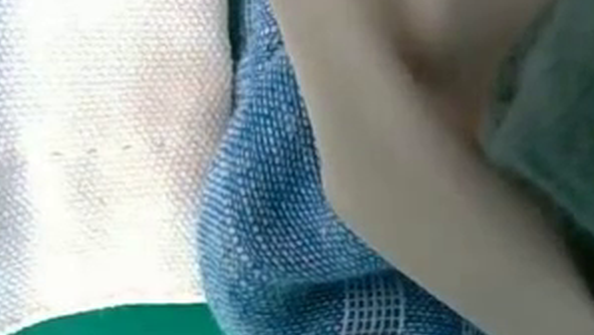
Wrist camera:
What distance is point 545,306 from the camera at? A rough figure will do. 0.07 m
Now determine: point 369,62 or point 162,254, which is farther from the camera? point 162,254
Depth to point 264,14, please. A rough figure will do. 0.09 m
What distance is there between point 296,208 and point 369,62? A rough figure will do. 0.02 m
